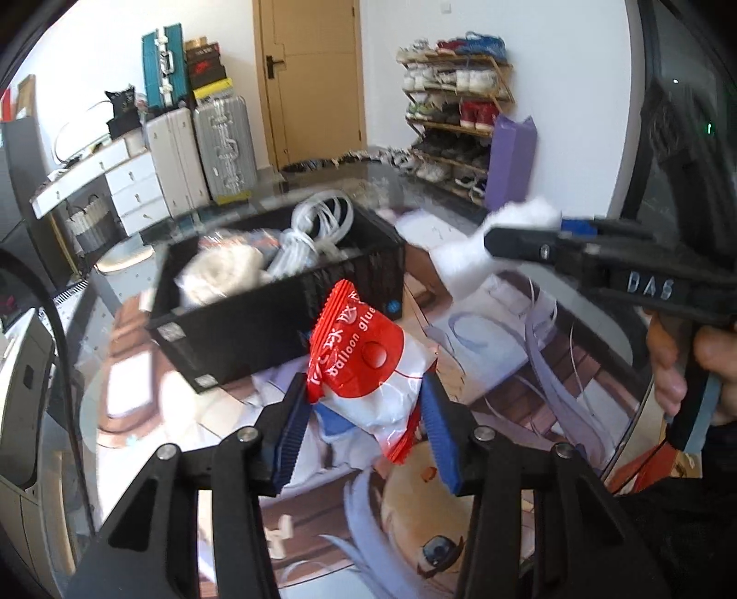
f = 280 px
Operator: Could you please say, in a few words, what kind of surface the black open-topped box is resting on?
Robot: A tabletop with a cartoon-style printed mat
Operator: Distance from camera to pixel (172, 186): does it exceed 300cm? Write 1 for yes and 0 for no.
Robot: 0
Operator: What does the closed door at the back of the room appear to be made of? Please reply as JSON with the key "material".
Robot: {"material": "wood"}
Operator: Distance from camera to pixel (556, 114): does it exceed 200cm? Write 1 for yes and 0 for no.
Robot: 0
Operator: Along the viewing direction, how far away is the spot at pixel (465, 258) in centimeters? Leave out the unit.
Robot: 16.1
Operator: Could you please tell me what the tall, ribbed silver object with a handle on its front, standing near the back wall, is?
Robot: It is a suitcase.
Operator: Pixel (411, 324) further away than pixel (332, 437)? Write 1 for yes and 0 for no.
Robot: 1
